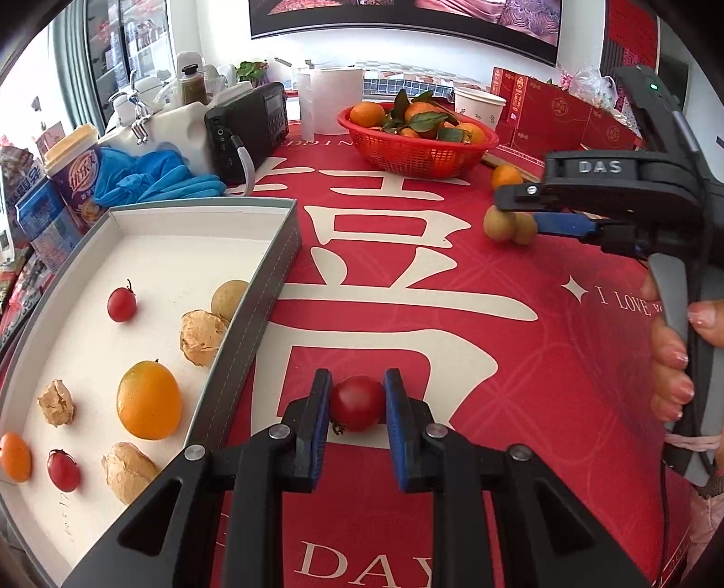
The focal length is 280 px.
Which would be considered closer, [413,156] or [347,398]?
[347,398]

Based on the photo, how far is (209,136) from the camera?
0.673ft

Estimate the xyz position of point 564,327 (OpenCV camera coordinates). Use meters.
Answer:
(0.129, 0.020, 0.144)

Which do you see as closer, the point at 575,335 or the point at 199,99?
the point at 575,335

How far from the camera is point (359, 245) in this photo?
0.611 feet

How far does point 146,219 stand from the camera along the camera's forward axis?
18.2 centimetres

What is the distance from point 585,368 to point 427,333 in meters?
0.105

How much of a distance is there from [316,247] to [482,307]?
0.112m

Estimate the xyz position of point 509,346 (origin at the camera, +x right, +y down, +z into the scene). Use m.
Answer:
(0.081, 0.028, 0.137)

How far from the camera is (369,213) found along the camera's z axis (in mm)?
211

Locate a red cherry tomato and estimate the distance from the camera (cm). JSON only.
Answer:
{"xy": [357, 403], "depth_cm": 10.0}

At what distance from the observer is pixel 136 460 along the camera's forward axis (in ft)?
0.234

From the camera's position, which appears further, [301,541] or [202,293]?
[202,293]

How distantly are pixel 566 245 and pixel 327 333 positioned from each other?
0.712 feet

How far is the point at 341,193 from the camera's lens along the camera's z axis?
23.1 centimetres

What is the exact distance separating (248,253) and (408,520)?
0.583 feet

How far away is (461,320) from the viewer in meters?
0.148

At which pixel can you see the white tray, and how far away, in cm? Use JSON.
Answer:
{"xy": [272, 266], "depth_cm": 13.9}

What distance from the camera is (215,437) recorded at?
0.302 feet
